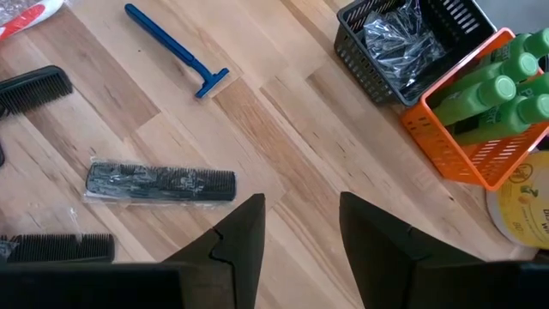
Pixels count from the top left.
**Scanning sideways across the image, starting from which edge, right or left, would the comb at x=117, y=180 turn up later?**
right

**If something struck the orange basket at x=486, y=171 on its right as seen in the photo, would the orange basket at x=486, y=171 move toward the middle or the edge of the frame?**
the middle

